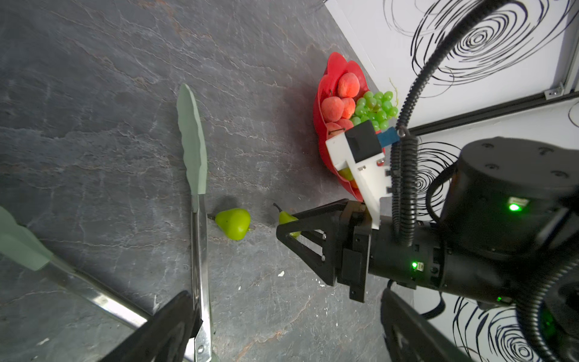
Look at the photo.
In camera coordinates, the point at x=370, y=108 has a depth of 408 millimeters.
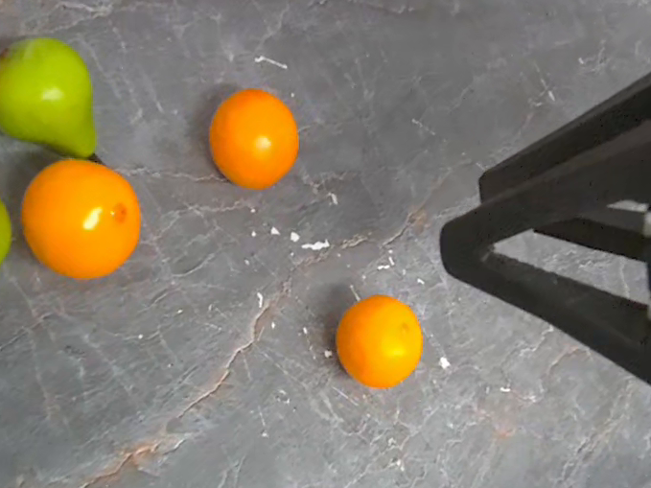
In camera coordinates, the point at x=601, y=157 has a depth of 156 millimeters.
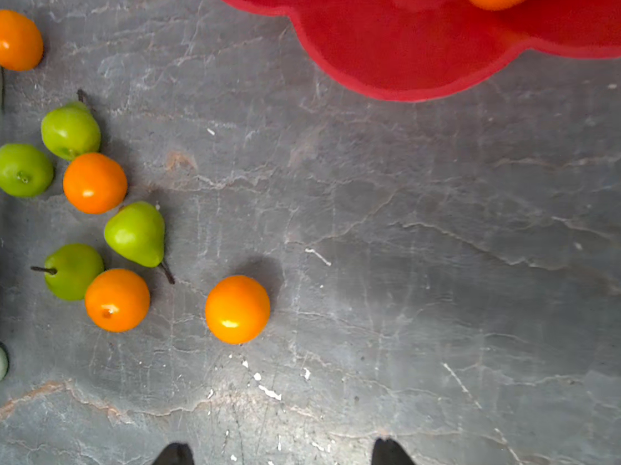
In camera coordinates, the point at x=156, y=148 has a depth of 221 millimeters.
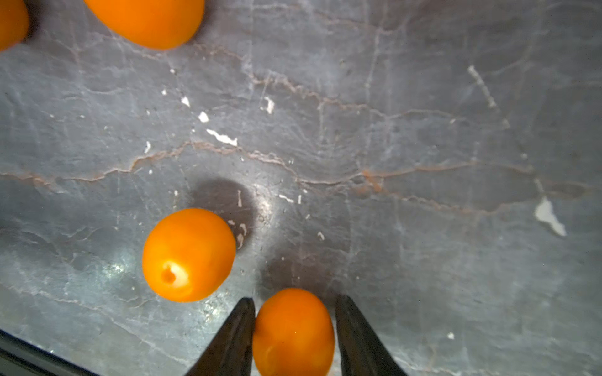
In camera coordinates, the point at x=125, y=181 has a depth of 99 millimeters.
